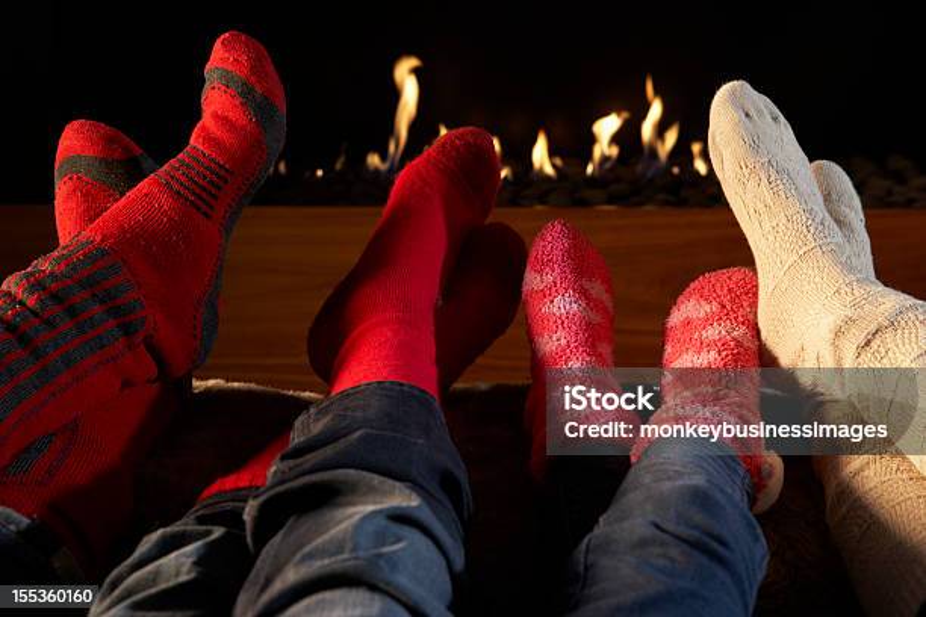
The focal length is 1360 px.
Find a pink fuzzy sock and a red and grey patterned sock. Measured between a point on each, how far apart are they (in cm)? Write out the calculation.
Pink fuzzy sock: at (565, 319), depth ≈ 98.1 cm
Red and grey patterned sock: at (93, 174), depth ≈ 107.1 cm
Gap across the image ≈ 38.2 cm
Depth gap = 107.1 − 98.1 = 9.0 cm
Total distance = √(gap across the image² + depth gap²) = √(38.2² + 9.0²) = 39.2 cm
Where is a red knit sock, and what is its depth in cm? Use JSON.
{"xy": [406, 268], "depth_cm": 98.4}
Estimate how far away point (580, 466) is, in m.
0.841
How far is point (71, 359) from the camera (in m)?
0.827
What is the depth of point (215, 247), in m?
0.986
